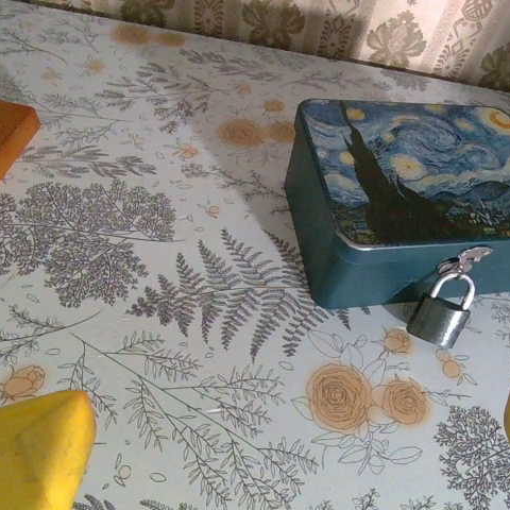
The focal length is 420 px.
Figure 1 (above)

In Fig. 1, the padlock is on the right.
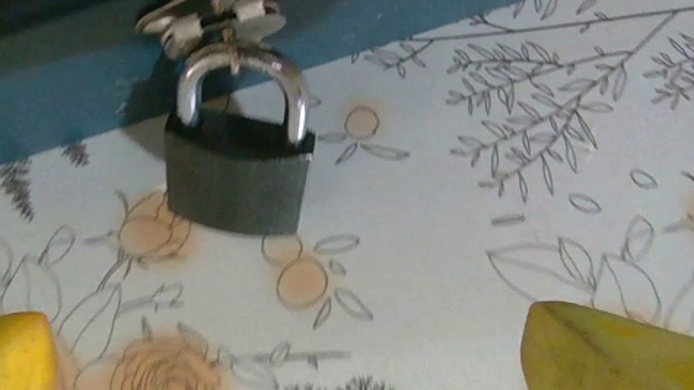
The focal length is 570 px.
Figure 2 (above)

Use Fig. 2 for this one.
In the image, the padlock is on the left.
